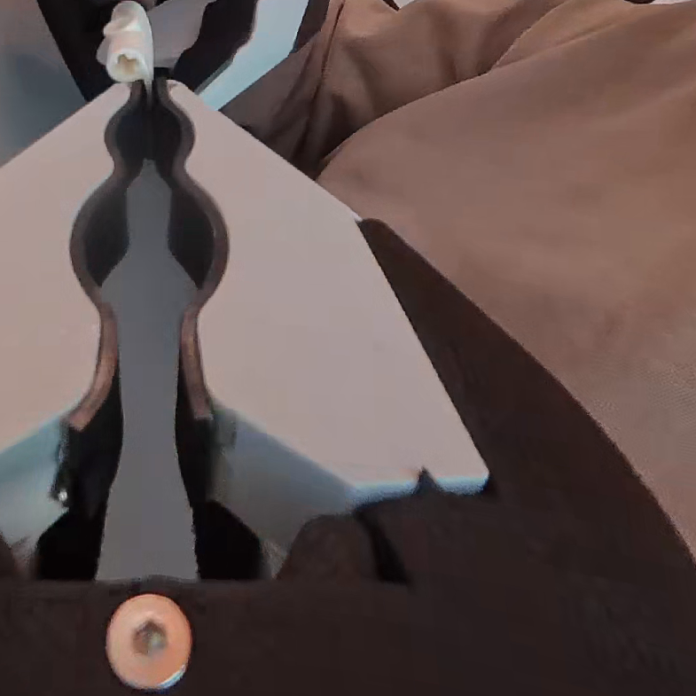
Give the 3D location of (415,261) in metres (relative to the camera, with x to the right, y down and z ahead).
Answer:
(0.008, -0.011, 0.095)

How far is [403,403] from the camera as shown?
3.13 inches

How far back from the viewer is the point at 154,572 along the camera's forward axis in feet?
0.730

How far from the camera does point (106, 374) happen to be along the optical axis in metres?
0.074

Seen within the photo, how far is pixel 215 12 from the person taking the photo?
0.555 feet

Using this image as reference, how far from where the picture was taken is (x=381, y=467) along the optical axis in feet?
0.243

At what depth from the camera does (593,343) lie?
0.292 metres

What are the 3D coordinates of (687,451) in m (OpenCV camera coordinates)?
(0.098, 0.026, 0.272)

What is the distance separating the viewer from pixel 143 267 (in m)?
0.285

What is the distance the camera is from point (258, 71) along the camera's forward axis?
0.174 metres

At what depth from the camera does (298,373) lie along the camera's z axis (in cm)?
7.9

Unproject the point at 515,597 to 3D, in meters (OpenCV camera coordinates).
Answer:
(0.012, 0.018, 0.069)
